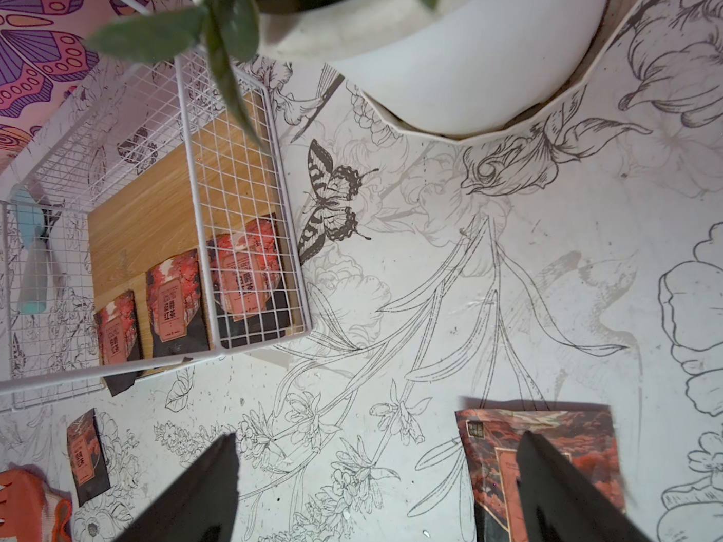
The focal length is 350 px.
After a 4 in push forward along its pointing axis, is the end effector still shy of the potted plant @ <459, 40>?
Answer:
Nope
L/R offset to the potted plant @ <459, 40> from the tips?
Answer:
Right by 25 mm
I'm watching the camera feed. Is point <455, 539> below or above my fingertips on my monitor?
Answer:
Below
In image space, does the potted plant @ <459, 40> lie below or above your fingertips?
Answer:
Above
